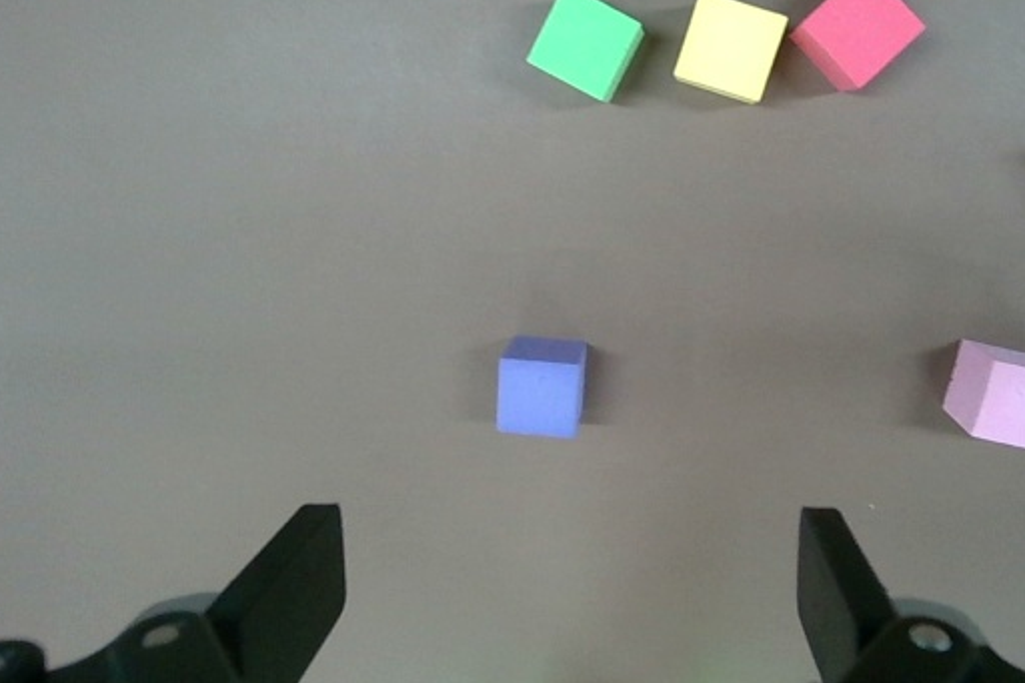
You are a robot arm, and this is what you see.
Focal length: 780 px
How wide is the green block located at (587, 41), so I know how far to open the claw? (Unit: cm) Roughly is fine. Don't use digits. Six centimetres.
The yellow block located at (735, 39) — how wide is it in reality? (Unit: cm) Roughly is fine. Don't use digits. Six centimetres.
